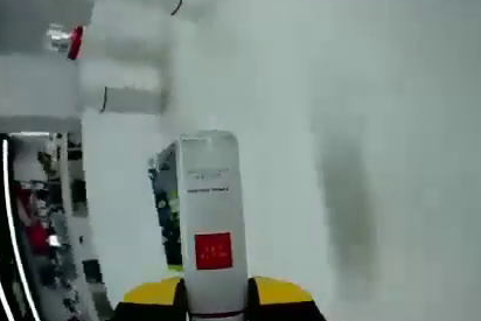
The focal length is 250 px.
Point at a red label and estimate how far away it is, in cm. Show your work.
Position in the image: (213, 245)
Edge pixels: (195, 252), (230, 250)
Size in the image = √((230 − 195)² + (252 − 250)²) = 35 px
Physical size ≈ 1.4 cm
Depth = focal length × physical size ÷ size in the image = 250 × 1.4 ÷ 35 = 10.0 cm
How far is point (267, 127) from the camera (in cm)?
18.7
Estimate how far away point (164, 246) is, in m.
0.34
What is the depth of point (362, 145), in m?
0.13
